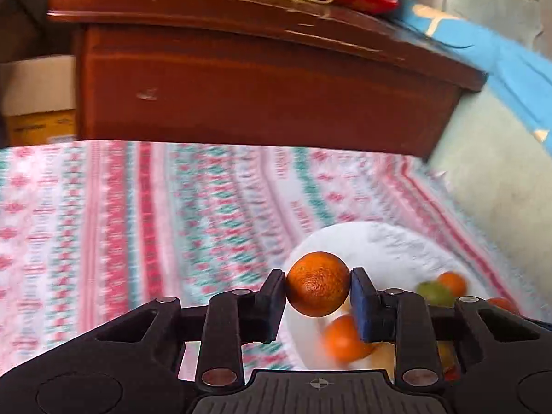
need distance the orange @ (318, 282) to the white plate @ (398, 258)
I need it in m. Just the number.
0.190
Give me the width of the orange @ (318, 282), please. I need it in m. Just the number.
0.028
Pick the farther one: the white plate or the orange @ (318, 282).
white plate
